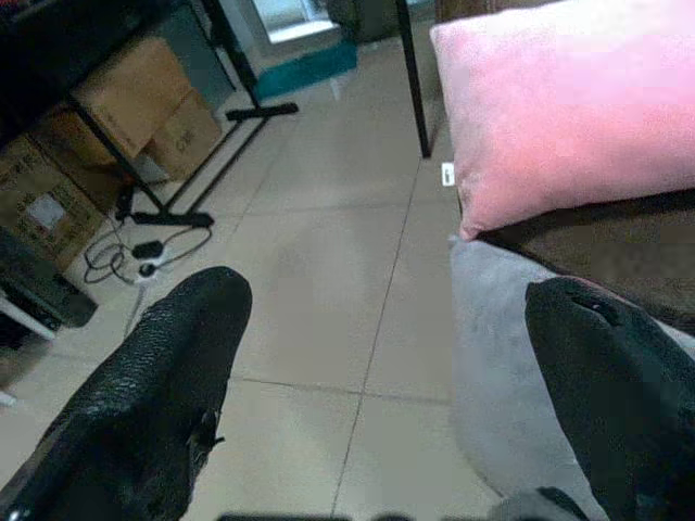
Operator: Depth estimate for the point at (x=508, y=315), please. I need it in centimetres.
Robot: ~49.2 cm.
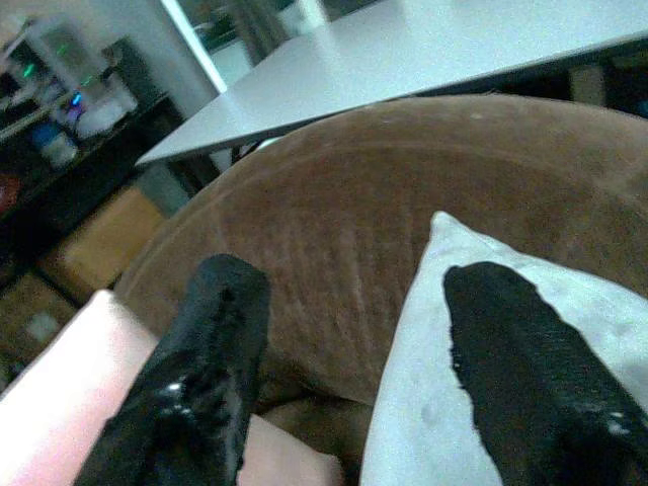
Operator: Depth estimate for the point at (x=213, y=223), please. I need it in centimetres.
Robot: ~60.2 cm.
